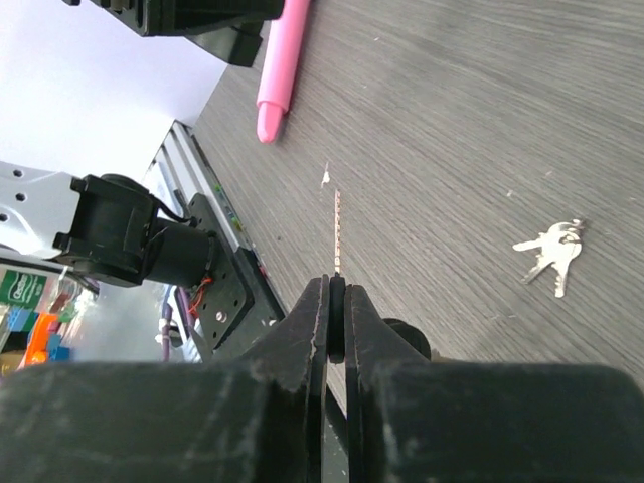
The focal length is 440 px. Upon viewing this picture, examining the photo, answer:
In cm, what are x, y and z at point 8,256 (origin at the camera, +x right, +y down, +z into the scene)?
(-46.1, 2.2, 66.3)

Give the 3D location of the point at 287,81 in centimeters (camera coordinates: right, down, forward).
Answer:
(-3.4, -16.0, 43.6)

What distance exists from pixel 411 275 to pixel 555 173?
104mm

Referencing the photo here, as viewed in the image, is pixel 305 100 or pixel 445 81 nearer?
pixel 445 81

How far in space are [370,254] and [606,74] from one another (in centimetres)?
17.5

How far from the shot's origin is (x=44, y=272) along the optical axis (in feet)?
2.338

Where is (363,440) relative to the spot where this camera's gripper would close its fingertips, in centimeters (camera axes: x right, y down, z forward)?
(0.0, 0.7, -9.6)

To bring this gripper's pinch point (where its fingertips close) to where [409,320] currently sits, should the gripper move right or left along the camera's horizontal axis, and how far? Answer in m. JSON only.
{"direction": "right", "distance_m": 0.049}

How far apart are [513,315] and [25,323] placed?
99.2cm

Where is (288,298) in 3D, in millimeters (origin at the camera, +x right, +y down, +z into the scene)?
(-27, 47, 364)

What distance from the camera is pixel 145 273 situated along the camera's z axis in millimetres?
412

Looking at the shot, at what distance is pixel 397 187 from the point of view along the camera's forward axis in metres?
0.307

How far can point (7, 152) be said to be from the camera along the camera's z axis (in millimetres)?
620

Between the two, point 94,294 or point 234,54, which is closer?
point 234,54

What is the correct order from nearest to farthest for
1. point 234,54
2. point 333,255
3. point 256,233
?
point 234,54 < point 333,255 < point 256,233

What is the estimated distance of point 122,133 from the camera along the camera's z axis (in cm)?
67.0

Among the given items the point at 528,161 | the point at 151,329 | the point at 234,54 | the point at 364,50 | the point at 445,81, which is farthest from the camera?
the point at 151,329

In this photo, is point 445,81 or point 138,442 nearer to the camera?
point 138,442

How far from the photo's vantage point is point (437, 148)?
29.0 cm

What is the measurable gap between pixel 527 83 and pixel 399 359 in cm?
23.3

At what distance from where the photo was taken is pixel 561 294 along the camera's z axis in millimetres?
206

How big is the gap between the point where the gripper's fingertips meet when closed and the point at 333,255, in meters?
0.189

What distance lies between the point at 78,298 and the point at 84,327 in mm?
67

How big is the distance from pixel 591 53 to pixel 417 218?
0.135 metres

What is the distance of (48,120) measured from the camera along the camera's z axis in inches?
24.38

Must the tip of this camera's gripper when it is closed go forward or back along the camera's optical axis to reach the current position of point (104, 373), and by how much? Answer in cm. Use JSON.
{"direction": "back", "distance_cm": 11.4}

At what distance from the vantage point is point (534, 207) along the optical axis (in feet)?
0.750
